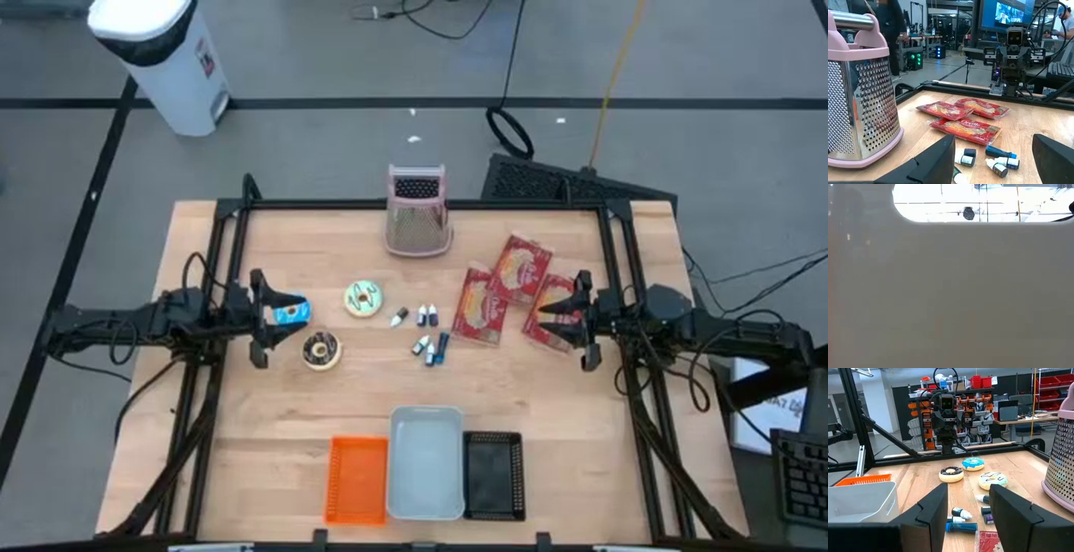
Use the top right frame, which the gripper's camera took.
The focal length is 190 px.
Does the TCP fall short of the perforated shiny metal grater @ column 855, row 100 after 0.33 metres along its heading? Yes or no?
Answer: No.
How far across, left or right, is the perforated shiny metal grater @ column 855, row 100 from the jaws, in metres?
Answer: left: 0.199
